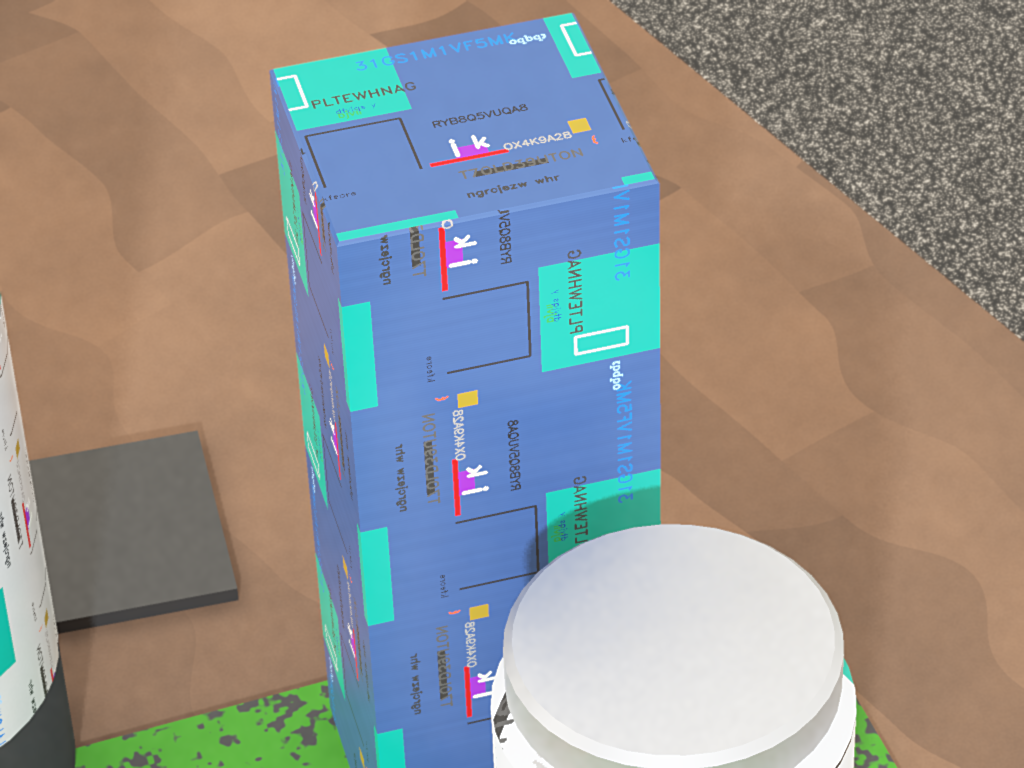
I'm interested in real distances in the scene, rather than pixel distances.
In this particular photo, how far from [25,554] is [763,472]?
0.241 meters

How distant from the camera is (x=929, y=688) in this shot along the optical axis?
0.939 metres

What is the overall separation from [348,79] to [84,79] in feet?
1.248

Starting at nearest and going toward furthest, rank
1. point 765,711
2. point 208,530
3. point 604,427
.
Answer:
1. point 765,711
2. point 604,427
3. point 208,530

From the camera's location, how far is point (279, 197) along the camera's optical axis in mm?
1106

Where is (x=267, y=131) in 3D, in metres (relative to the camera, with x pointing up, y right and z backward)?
(0.082, -0.079, -1.132)

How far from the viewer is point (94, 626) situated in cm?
96.6

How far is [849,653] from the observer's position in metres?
0.950

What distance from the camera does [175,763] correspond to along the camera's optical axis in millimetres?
924

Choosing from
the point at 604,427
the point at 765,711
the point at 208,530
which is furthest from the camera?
the point at 208,530

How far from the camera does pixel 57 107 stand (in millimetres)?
1146

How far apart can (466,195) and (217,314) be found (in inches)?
12.45

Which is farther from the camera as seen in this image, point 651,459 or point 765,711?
point 651,459

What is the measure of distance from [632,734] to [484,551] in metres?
0.089

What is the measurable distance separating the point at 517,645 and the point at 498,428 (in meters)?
0.056

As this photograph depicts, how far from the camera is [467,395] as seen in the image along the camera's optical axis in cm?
78.6

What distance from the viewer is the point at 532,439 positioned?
2.626 ft

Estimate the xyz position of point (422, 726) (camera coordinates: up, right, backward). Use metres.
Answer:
(-0.083, -0.022, -0.852)

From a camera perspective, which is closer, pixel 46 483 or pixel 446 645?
pixel 446 645

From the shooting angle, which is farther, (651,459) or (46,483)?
(46,483)

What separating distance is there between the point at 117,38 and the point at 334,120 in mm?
407

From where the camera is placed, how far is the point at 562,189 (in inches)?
29.91

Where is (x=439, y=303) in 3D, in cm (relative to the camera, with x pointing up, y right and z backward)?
(1.8, -1.6, -76.7)
